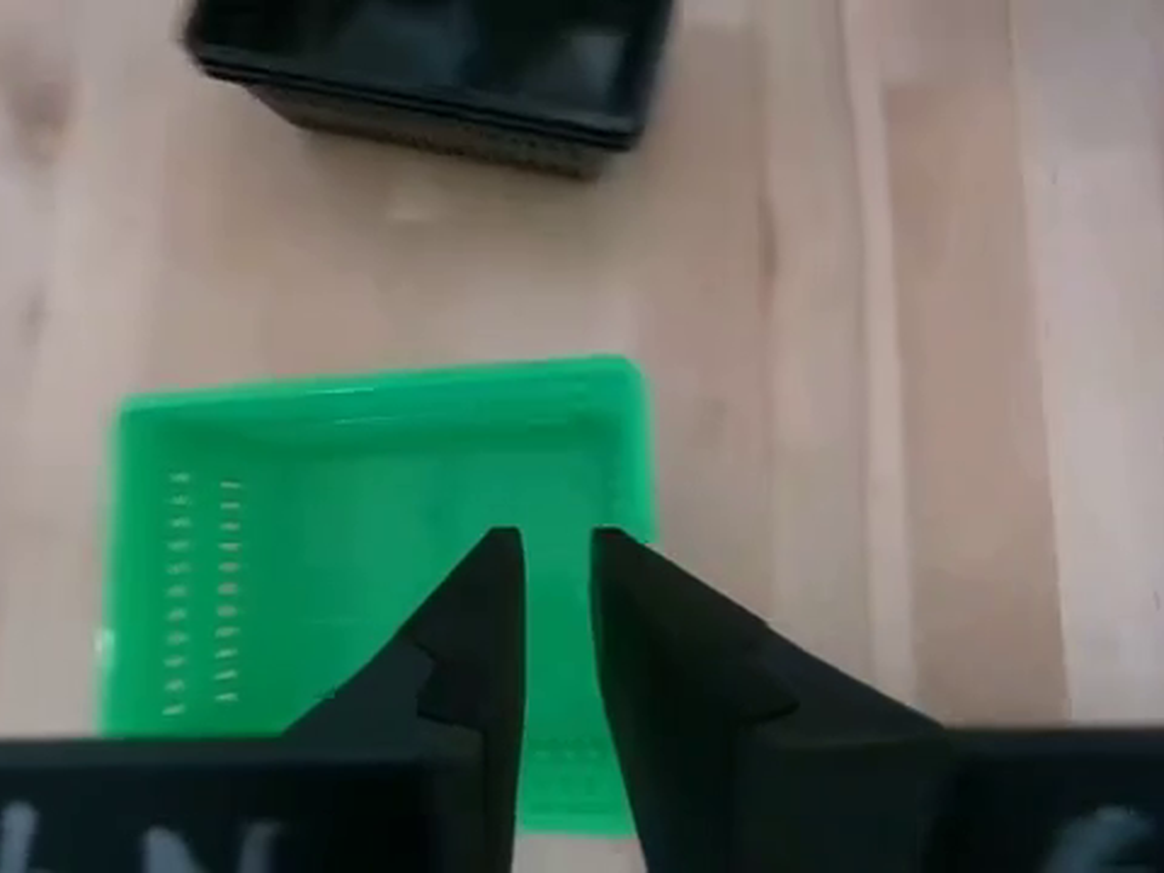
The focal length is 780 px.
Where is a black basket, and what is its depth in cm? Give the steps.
Pixel: (515, 110)
Edges: (250, 88), (651, 88)
Size in the image = 651 − 250 = 401 px
Actual size ≈ 13.7 cm
Distance from the camera = focal length × actual size / size in the image = 780 × 13.7 / 401 = 26.6 cm
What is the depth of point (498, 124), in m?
0.25
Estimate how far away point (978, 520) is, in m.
0.27
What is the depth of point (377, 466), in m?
0.28
